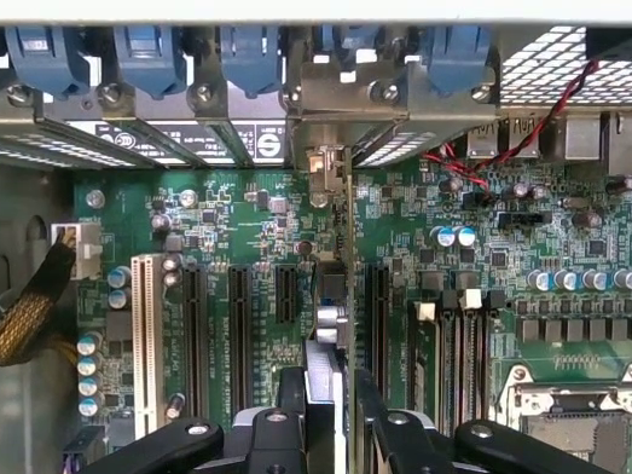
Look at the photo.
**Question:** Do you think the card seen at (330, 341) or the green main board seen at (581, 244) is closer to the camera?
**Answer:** Comparing how far the card seen at (330, 341) and the green main board seen at (581, 244) are from the camera, the nearer is the card.

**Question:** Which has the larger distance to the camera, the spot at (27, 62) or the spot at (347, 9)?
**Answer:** Of the spot at (27, 62) and the spot at (347, 9), the one sitting further away is the spot at (27, 62).

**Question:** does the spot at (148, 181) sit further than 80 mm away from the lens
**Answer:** Yes.

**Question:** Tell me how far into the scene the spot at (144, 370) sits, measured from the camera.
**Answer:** The estimated depth of the spot at (144, 370) from the camera is 202 mm.

